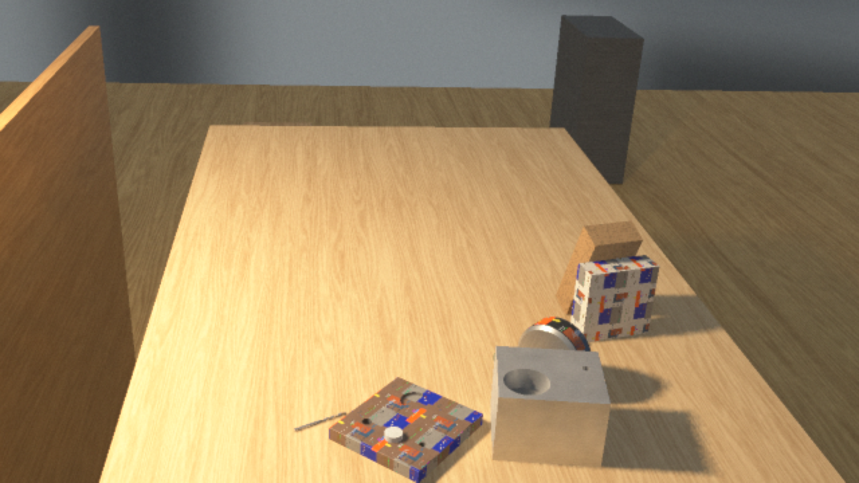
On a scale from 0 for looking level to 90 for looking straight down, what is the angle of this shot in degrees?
25
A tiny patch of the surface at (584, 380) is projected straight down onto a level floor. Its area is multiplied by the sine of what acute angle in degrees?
90
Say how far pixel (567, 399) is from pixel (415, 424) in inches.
6.6
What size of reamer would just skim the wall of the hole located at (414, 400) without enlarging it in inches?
1.3
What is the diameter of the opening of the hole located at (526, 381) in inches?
1.9
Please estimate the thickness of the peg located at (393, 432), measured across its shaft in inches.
0.7
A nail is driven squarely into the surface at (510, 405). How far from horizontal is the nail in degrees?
0
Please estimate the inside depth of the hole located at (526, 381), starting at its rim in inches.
1.0
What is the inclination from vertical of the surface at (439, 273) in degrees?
90
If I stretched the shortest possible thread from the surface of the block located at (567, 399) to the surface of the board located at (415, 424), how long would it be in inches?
0.4
